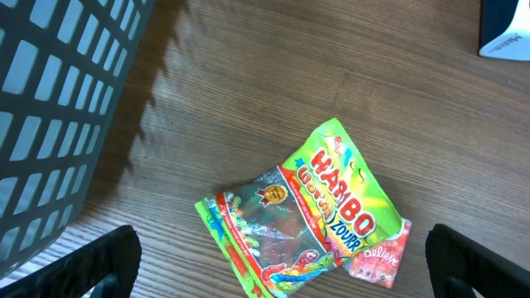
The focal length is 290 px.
How distant is the white barcode scanner from the gripper fingertips, in cm? Leave out the unit.
Answer:
36.5
